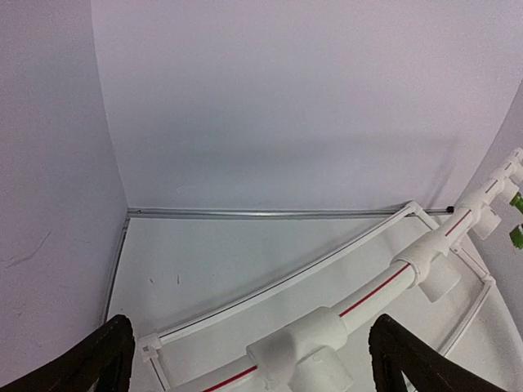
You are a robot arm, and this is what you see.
Please state the horizontal and vertical adjustment that aligns the gripper's axis with the white pipe socket at <289, 351>. Give it in cm. Roughly is fine. 2 cm to the right / 7 cm down.
How far does the TCP still need to travel forward to reach the level of the white pipe socket at <289, 351> in cm? Roughly is fine. 3 cm.
